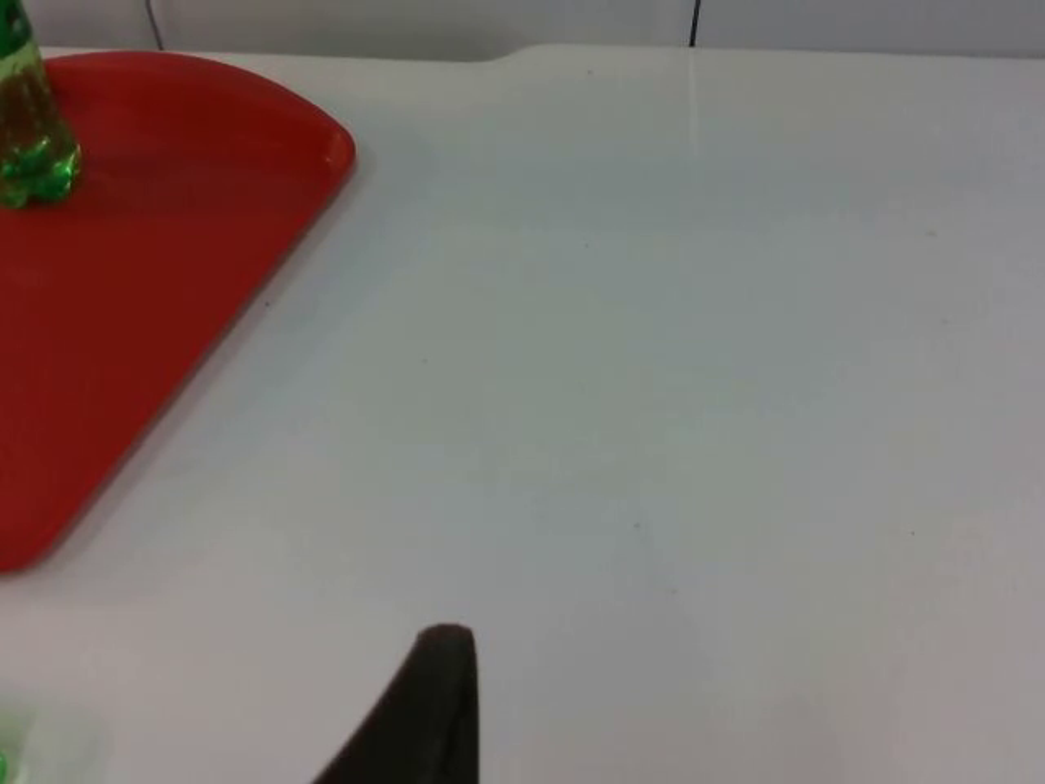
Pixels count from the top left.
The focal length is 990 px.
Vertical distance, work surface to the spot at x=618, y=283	0 cm
